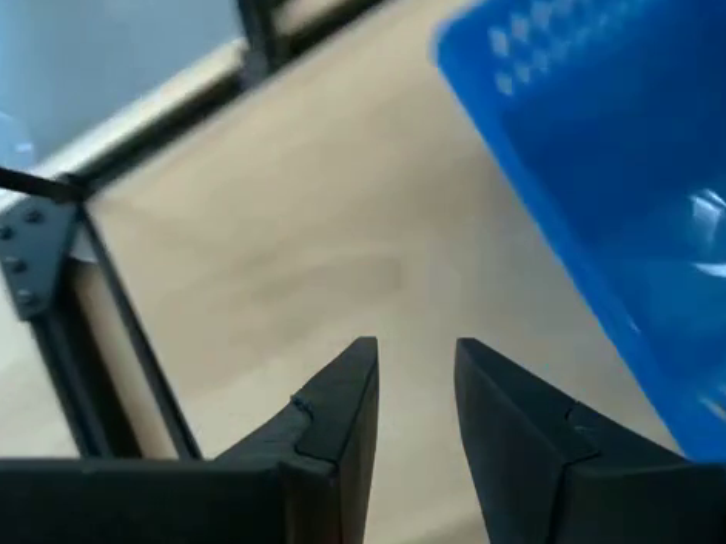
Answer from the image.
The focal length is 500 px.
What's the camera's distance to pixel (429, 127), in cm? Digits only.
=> 24
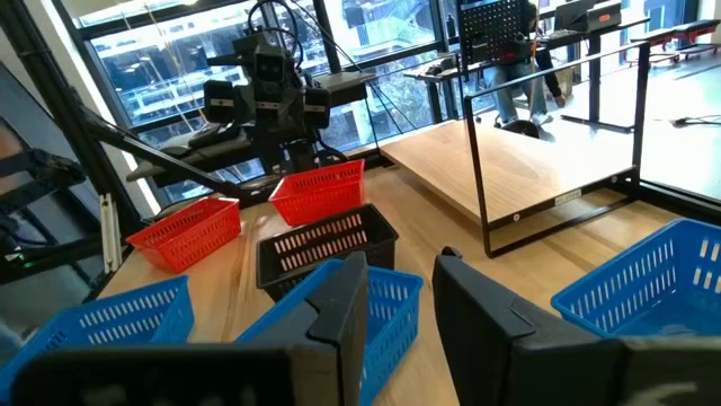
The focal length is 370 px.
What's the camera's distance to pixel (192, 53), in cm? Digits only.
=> 336
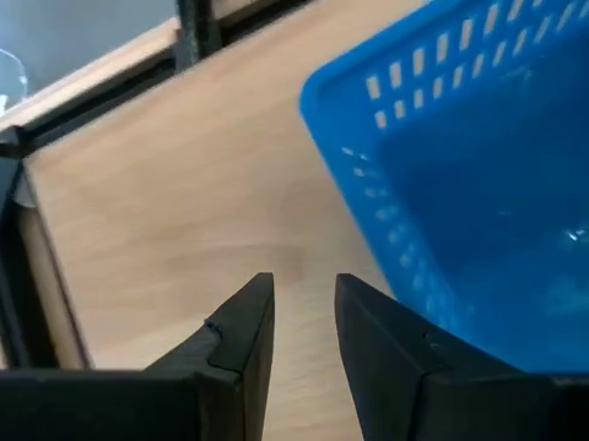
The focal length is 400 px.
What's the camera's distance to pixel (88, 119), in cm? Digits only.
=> 25
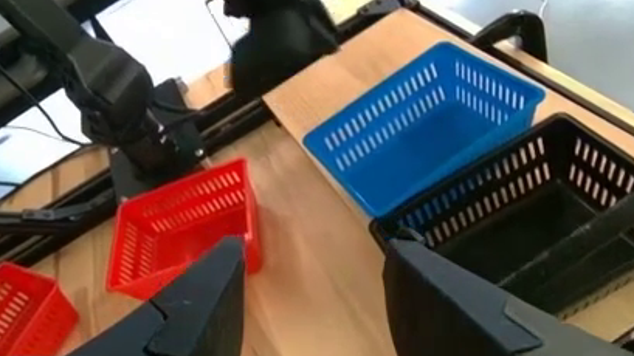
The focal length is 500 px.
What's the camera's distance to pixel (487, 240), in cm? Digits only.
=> 37
